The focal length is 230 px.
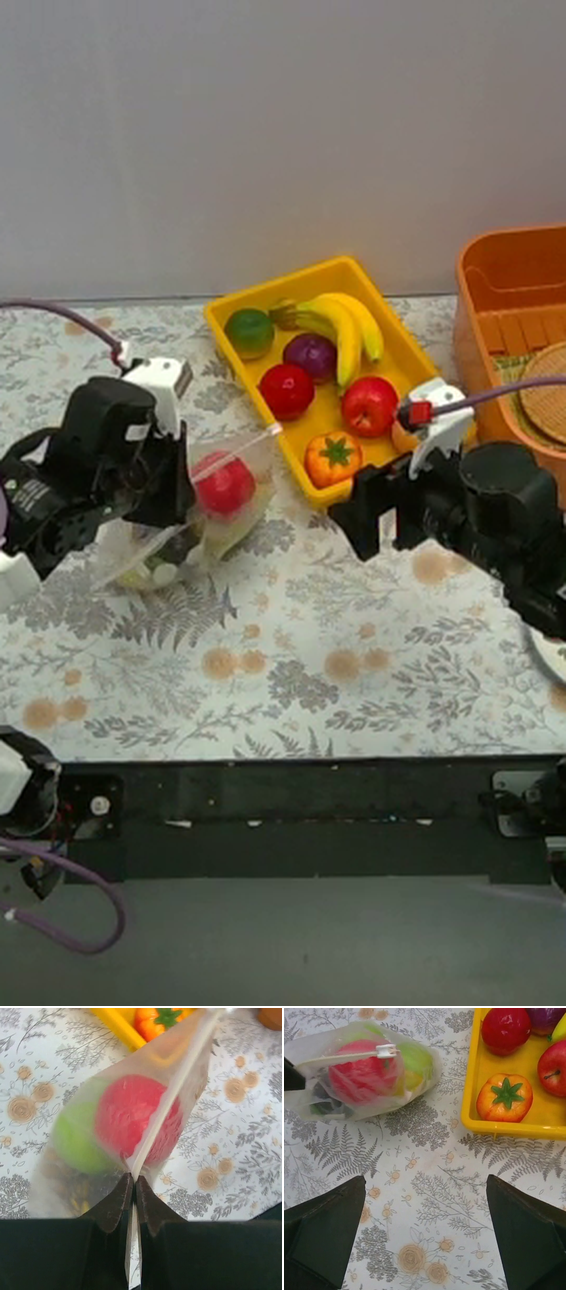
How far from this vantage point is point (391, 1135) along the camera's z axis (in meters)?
0.40

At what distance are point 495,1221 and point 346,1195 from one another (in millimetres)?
82

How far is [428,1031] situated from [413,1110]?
0.18m

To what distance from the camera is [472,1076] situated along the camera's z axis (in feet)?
1.10

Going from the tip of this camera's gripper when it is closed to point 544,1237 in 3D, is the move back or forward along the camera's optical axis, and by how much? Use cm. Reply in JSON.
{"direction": "back", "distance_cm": 7.4}

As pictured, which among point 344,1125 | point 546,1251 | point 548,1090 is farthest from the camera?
point 344,1125

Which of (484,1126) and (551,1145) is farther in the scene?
(551,1145)

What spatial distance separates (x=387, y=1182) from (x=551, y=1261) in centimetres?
32.4

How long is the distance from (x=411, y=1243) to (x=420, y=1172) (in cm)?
10.8

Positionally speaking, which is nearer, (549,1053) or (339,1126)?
(549,1053)

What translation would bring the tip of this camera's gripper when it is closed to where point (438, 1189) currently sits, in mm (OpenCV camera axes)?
(20, 42, 207)

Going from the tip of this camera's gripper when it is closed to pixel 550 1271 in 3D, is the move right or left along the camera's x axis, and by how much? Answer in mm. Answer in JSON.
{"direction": "right", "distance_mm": 39}

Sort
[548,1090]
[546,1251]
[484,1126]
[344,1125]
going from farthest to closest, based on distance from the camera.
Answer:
[344,1125] → [548,1090] → [484,1126] → [546,1251]

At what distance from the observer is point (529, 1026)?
1.150 feet

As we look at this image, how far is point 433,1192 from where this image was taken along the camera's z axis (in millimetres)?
357

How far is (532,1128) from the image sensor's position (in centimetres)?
29.3

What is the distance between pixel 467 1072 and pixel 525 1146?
0.14m

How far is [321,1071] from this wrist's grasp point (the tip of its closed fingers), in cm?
17.1

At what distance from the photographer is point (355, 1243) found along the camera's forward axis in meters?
0.36

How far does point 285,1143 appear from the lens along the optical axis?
44.5 cm

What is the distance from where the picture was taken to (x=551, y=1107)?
1.162ft

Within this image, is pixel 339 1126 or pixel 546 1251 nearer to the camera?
pixel 546 1251

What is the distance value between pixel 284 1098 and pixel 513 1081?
0.948ft

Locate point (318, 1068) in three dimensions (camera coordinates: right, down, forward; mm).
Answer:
(-107, -81, 232)

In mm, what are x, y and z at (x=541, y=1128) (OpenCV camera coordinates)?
(148, -26, 291)

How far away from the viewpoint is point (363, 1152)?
1.326ft

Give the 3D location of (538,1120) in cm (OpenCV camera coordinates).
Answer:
(17.6, -4.4, 35.3)
